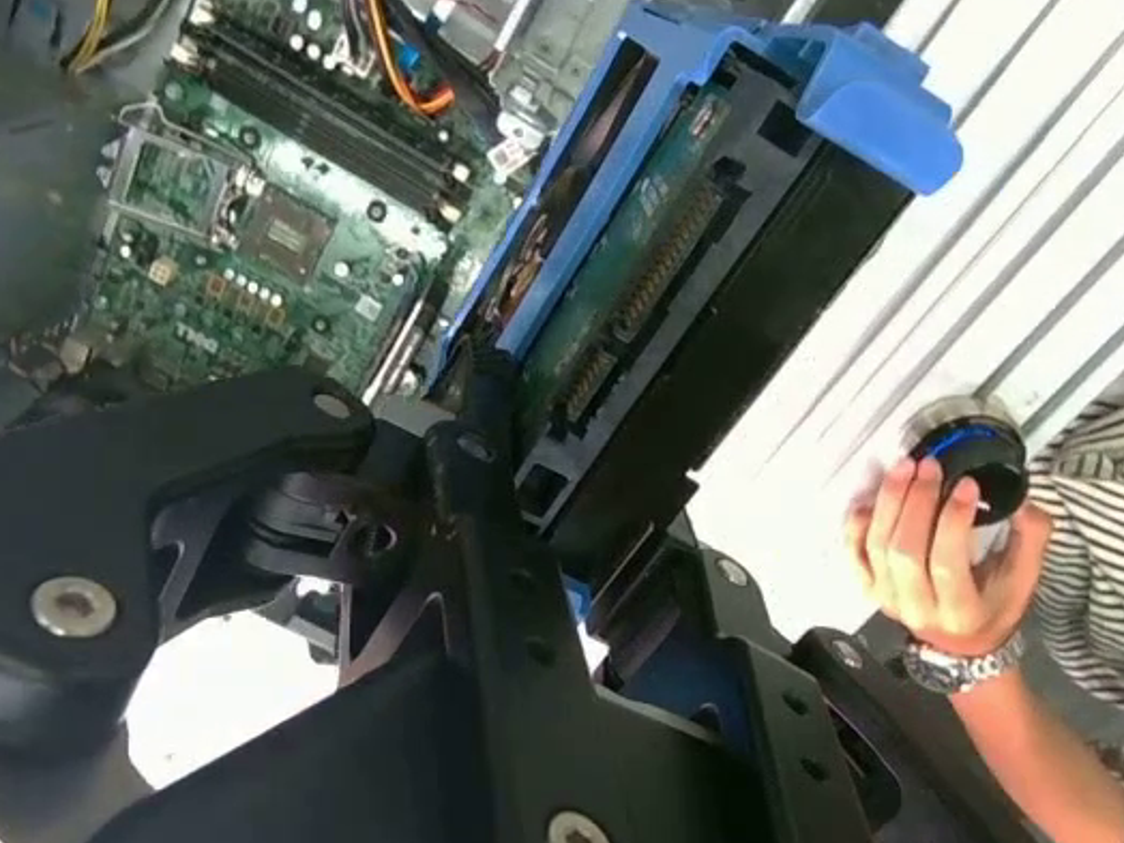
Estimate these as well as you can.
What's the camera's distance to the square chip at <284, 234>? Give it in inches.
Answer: 18 in.
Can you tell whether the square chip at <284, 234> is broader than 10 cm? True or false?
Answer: False.
